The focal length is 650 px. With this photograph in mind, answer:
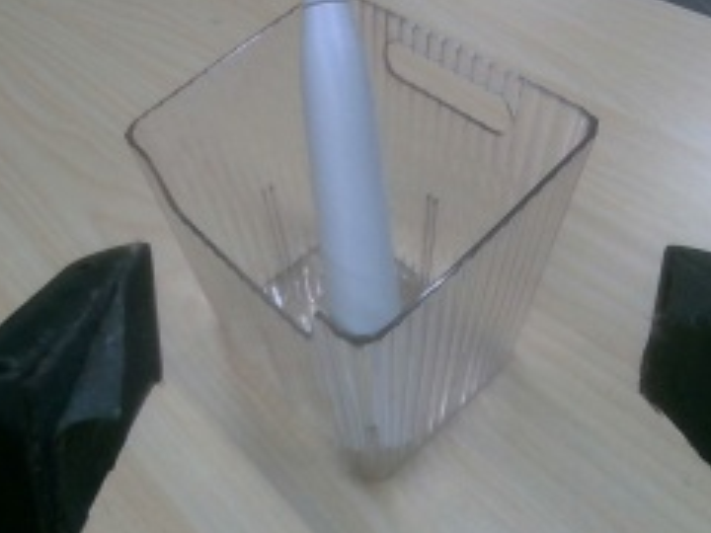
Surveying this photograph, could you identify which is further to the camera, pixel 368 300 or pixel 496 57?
pixel 496 57

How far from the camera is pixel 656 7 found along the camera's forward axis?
408 millimetres

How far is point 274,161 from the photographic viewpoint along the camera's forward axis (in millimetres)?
246

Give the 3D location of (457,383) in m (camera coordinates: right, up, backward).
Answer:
(0.034, -0.039, -0.221)

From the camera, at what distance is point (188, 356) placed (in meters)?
0.267

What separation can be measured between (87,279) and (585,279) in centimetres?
23.9

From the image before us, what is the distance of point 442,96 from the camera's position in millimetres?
232

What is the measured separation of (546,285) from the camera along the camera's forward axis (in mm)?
279

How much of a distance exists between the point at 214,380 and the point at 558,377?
0.135 meters

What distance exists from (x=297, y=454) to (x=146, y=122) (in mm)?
129

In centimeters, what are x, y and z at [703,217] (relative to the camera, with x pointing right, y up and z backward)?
(16.1, 2.3, -30.0)

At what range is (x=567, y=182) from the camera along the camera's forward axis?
0.171 meters

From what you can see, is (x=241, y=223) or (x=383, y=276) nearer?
(x=383, y=276)

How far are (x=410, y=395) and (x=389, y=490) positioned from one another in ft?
0.195

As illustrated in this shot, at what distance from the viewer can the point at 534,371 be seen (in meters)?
0.256

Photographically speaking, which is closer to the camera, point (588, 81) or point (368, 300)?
point (368, 300)

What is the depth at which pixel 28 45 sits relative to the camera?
0.414m

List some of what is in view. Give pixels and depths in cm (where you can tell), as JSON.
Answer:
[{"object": "clear cup", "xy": [413, 267]}, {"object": "white toothbrush", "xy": [348, 161], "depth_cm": 20.5}]
